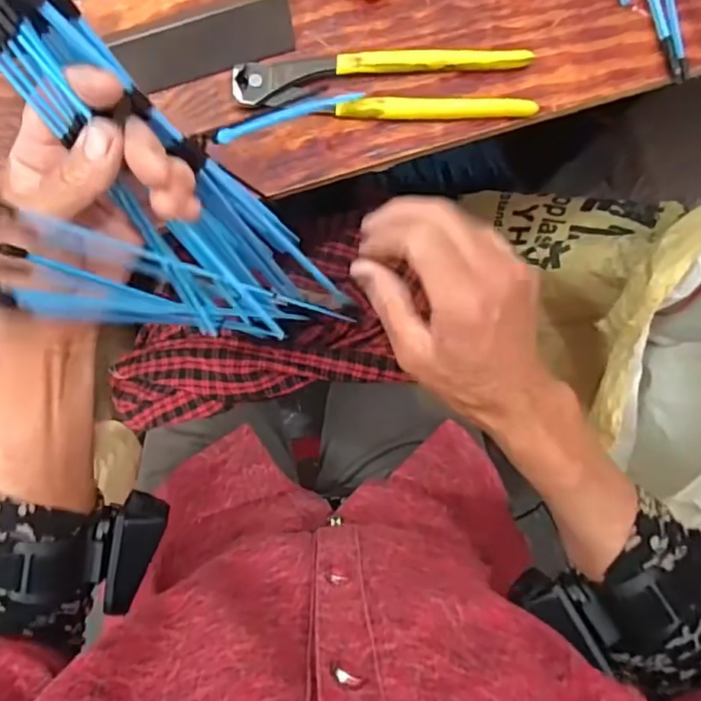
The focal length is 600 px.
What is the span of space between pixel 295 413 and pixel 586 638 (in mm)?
814

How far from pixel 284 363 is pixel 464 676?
346mm

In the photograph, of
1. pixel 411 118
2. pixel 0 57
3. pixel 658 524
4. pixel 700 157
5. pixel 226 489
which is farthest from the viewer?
pixel 700 157

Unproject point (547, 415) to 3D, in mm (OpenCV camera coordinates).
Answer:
(108, 34, 353)

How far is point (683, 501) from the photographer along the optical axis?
527mm

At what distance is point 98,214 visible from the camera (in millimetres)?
298

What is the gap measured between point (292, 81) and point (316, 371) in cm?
27.3

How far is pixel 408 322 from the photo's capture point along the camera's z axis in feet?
1.123

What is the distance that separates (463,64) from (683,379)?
0.434 m

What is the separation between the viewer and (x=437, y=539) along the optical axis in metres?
0.538

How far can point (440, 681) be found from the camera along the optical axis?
0.251 metres

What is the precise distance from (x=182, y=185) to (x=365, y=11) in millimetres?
249

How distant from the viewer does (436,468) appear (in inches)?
22.49

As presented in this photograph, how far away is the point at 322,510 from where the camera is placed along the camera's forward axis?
1.636 ft

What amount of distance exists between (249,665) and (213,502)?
32.0cm

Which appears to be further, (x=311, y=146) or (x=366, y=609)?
(x=311, y=146)

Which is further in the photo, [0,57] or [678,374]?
[678,374]

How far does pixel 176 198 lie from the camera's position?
25.9 cm

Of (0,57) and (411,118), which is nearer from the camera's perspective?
(0,57)

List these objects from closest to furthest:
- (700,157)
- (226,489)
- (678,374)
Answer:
(226,489) → (678,374) → (700,157)

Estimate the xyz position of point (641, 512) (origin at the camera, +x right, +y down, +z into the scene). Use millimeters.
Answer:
(160, 88, 363)

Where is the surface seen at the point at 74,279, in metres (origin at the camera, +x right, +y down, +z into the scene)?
(-0.137, -0.035, 0.285)

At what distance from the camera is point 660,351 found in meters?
0.684
